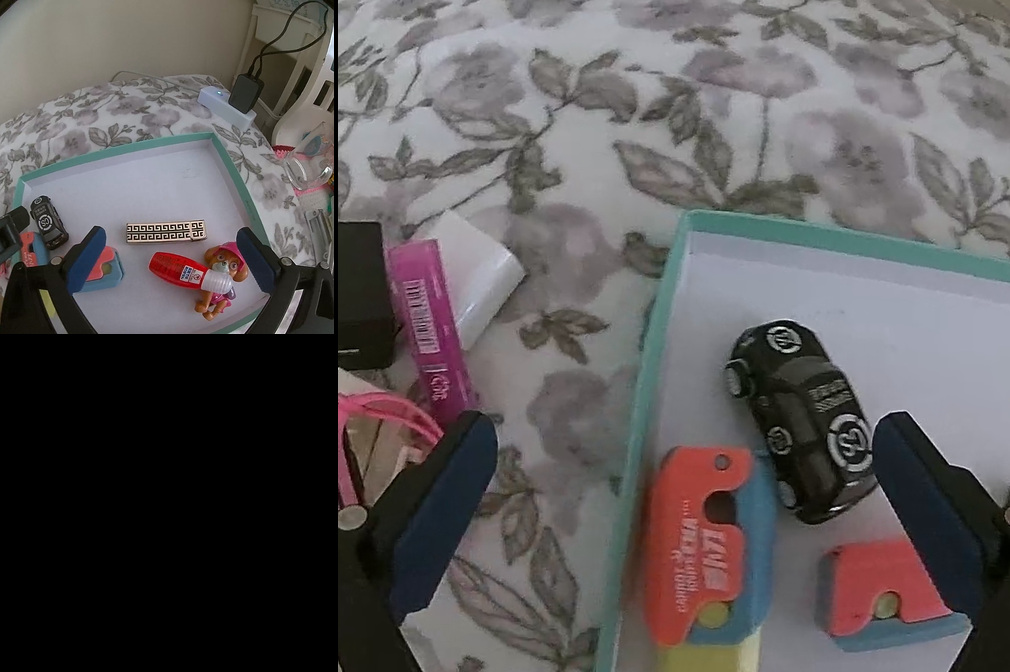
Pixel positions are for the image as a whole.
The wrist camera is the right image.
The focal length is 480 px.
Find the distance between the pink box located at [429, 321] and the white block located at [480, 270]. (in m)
I get 0.031m.
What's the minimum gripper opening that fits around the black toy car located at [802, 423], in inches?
1.3in
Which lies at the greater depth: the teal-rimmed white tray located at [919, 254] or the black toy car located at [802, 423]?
I think the teal-rimmed white tray.
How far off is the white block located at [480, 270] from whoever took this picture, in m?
I'd estimate 0.176m.
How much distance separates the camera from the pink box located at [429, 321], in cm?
Somewhere near 15.3cm.
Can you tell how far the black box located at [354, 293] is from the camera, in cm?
15.6cm from the camera.
